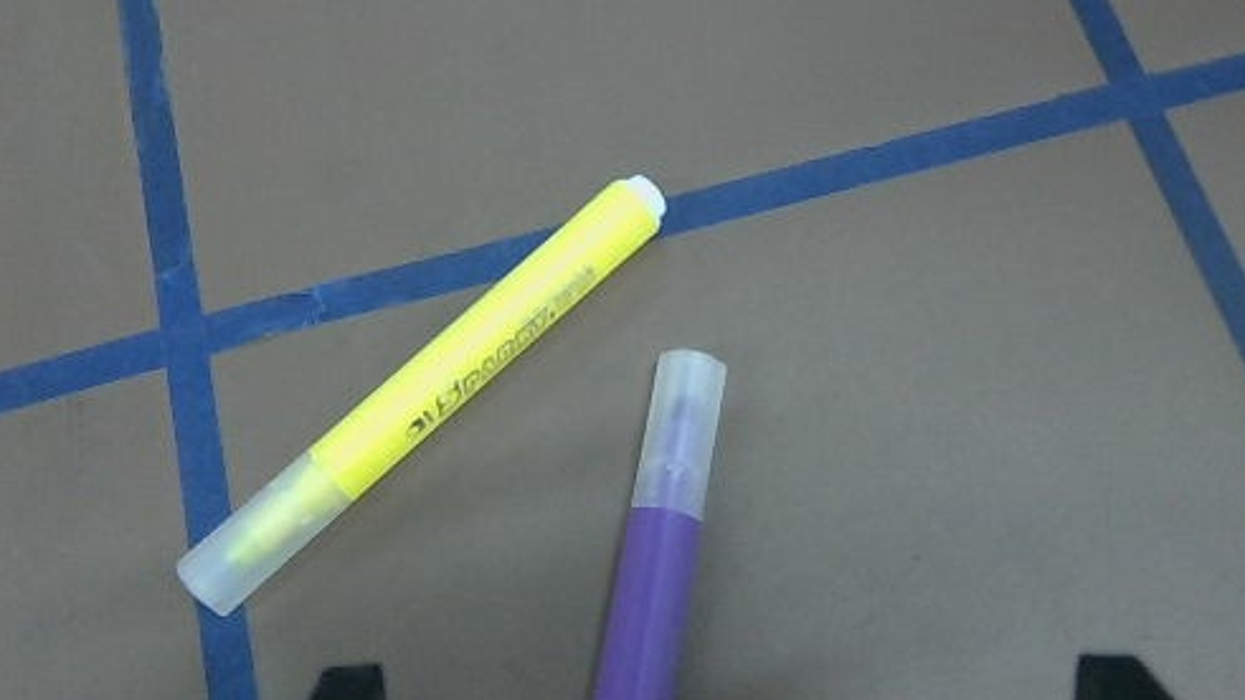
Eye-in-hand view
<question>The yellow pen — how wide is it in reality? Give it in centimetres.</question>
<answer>1.5 centimetres</answer>
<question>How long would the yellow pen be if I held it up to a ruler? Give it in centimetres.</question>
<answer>13.2 centimetres</answer>
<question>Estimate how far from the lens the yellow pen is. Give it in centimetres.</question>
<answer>25.3 centimetres</answer>
